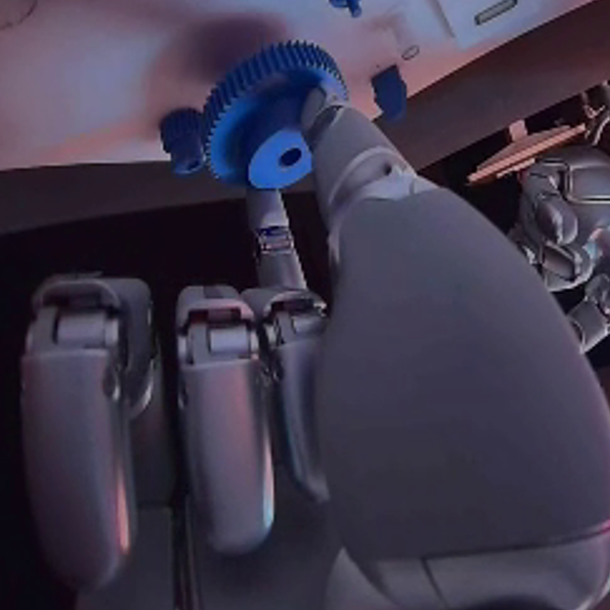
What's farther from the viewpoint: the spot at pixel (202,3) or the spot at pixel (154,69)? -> the spot at pixel (154,69)
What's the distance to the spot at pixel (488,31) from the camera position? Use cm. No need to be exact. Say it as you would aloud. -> fourteen centimetres
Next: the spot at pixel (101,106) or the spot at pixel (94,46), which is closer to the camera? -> the spot at pixel (94,46)
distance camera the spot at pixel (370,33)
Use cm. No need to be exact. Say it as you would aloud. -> fourteen centimetres
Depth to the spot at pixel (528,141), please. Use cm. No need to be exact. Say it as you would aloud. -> one hundred twelve centimetres
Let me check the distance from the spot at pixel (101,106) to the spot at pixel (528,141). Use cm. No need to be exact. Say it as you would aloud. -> one hundred fifty centimetres
